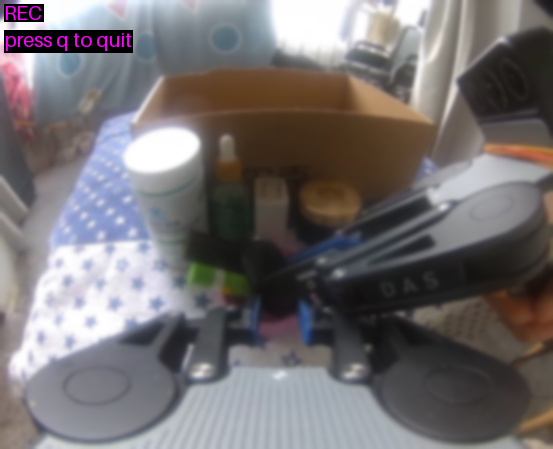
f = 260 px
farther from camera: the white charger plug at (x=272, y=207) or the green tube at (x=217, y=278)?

The white charger plug

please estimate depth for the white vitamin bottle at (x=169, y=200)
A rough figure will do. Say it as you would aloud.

One hundred fifty-two millimetres

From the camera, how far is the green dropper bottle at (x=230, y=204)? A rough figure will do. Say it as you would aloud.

Two hundred four millimetres

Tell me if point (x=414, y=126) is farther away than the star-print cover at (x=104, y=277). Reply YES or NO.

YES

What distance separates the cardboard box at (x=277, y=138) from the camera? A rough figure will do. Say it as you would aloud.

Two hundred nine millimetres

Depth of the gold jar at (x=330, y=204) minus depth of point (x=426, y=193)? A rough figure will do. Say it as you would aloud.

Ninety millimetres

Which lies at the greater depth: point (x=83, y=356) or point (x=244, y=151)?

Point (x=244, y=151)

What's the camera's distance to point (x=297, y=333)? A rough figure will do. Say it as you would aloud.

One hundred seventy-seven millimetres

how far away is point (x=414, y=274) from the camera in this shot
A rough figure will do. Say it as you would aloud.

Seventy-one millimetres

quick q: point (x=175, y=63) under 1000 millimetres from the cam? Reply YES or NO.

NO

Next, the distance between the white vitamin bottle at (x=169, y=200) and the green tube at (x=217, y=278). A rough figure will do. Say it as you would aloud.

Fifty-eight millimetres

